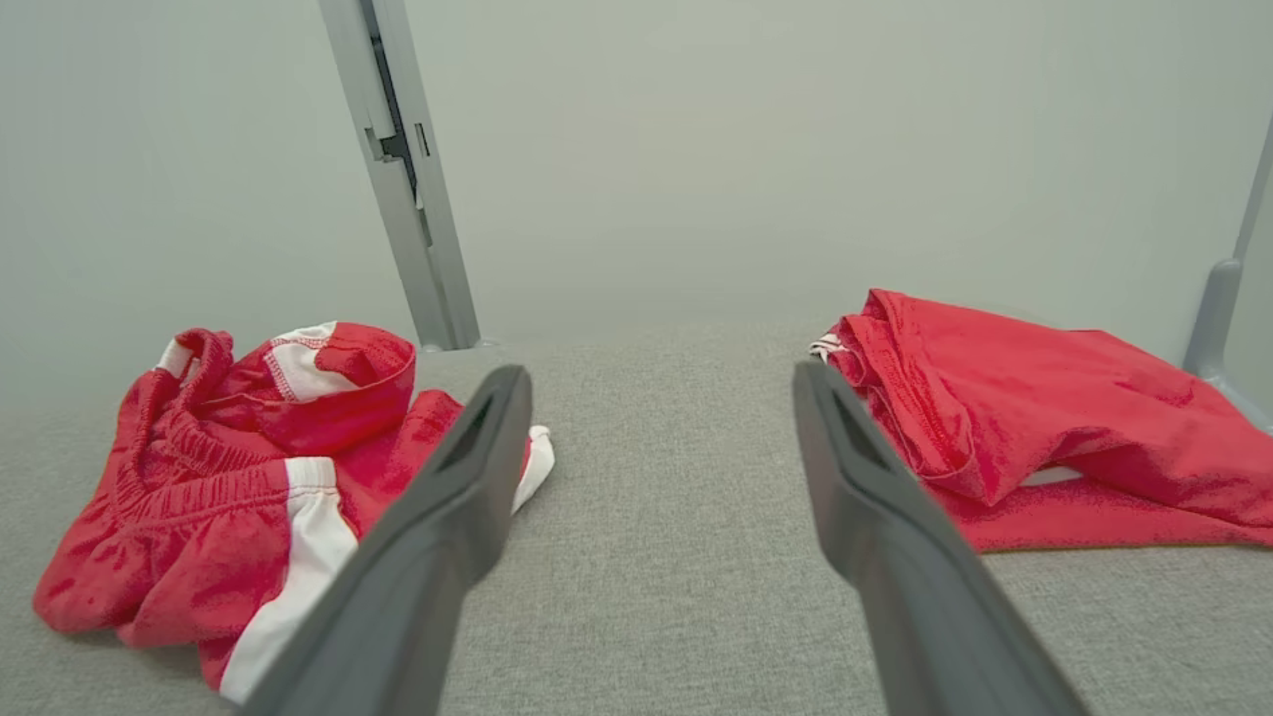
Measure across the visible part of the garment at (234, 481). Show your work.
Real size: about 17.7 cm
Opposite edges: (119, 636), (353, 324)
Size in the image = sqrt((353 - 119)^2 + (636 - 324)^2) = 390 px
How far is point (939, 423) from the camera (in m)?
0.31
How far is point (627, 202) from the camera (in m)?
0.75
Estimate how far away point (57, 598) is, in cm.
26.9
